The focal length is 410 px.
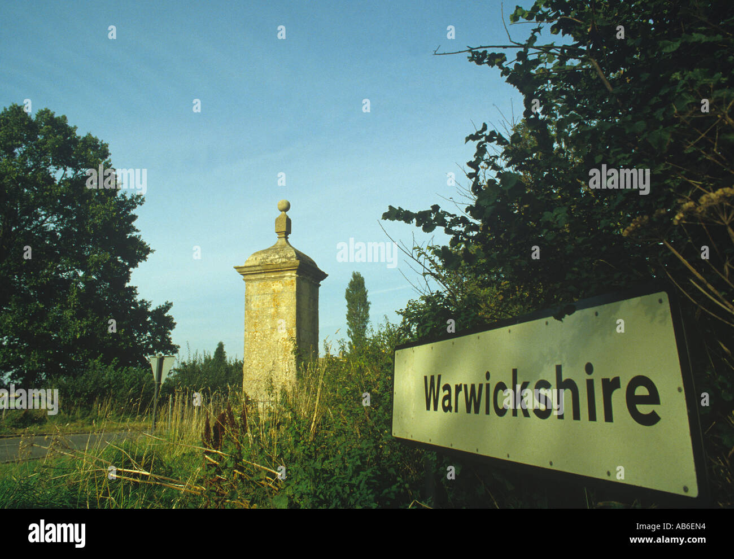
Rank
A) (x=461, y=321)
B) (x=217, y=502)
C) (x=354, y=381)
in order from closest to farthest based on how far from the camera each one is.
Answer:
(x=461, y=321) → (x=217, y=502) → (x=354, y=381)

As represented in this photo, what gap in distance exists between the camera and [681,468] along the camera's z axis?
1.08 m

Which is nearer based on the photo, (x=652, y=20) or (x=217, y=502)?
(x=652, y=20)

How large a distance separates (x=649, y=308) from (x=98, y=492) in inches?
199

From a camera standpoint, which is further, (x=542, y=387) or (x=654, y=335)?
(x=542, y=387)

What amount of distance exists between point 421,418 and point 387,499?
1.08 meters

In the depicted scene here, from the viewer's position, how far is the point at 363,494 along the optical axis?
9.62 feet

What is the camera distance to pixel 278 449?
3.90m

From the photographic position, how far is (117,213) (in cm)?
2197

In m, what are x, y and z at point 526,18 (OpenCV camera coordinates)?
(0.84, -1.38, 2.18)

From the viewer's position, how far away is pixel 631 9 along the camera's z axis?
1.87 metres

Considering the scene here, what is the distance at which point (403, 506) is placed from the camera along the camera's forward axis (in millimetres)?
3160

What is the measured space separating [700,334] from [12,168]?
81.6ft

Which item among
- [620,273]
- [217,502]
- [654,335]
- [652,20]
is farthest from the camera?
[217,502]

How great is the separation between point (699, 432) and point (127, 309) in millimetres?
24555

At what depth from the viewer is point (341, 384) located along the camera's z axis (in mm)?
5074

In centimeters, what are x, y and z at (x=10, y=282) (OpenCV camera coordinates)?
(-1601, 14, 1853)

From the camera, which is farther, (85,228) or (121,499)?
(85,228)

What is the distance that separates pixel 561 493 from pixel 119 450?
5.44 m

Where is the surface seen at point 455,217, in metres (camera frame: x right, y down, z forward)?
(0.44, -0.31, 2.05)

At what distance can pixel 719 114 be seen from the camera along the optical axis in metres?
1.20

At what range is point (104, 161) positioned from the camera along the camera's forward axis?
22.4 meters

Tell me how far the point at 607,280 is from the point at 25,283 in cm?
2358
